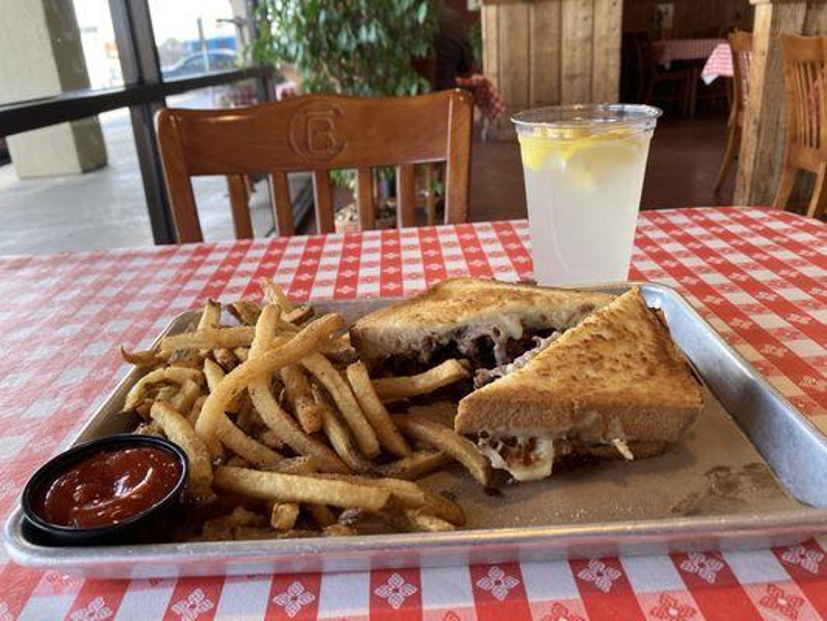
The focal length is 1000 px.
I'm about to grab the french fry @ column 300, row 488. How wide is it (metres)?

0.011

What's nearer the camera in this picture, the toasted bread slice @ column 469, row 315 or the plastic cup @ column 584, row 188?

toasted bread slice

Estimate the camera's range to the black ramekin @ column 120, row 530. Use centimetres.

39.8

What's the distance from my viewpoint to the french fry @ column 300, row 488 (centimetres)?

42.0

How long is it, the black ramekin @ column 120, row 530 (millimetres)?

66

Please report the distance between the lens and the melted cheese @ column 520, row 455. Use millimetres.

452

